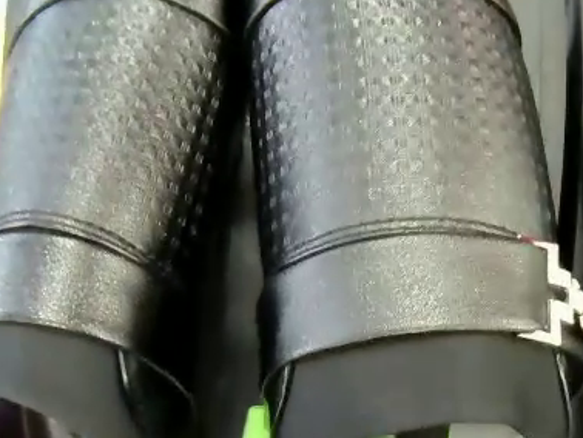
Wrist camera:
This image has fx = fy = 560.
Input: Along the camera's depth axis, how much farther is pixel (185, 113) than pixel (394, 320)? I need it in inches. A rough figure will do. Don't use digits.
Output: two inches
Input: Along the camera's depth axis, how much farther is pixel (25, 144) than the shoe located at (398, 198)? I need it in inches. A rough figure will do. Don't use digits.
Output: one inch
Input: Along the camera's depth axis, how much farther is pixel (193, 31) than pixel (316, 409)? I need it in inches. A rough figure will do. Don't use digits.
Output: two inches
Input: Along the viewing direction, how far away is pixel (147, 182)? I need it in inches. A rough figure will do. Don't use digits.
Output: five inches
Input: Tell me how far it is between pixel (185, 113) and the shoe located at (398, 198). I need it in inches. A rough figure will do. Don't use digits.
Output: three inches
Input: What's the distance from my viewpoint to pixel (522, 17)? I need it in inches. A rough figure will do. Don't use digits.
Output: seven inches
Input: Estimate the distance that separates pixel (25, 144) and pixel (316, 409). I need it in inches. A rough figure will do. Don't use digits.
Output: four inches
